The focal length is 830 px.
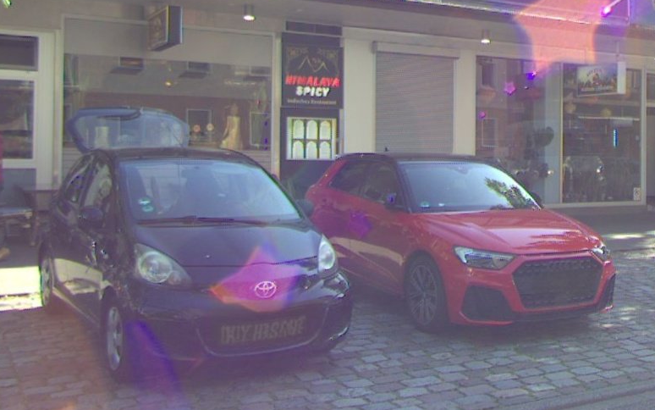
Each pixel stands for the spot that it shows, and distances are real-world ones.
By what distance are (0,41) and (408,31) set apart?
6.72 metres

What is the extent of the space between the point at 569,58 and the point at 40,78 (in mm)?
10383

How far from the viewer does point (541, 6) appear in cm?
1648

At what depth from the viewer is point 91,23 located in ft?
42.9

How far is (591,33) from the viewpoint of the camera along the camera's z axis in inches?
610

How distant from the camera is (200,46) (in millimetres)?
13805

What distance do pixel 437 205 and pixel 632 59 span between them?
12.3 meters

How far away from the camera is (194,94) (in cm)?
1899

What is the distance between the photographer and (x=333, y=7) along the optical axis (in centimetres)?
1348

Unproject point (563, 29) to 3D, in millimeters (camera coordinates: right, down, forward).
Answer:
(4418, -3165, 15068)

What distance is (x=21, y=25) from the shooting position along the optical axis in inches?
500

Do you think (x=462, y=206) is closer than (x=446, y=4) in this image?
Yes

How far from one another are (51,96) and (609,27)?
9499 mm

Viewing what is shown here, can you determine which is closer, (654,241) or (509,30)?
(654,241)

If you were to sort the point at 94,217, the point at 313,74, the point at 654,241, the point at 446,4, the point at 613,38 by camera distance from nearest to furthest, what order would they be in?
the point at 94,217 < the point at 654,241 < the point at 446,4 < the point at 313,74 < the point at 613,38

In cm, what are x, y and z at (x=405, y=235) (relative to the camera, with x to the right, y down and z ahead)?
(68, 25, 721)

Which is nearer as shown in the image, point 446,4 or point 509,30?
point 446,4

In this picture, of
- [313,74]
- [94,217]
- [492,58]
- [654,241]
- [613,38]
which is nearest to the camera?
[94,217]

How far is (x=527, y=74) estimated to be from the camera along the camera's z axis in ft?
56.4

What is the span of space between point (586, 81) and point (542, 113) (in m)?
1.27

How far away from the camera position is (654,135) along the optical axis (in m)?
20.2

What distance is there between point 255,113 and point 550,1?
6.72 m

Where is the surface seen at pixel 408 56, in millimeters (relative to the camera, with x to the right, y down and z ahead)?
(1503, -2663, 15336)
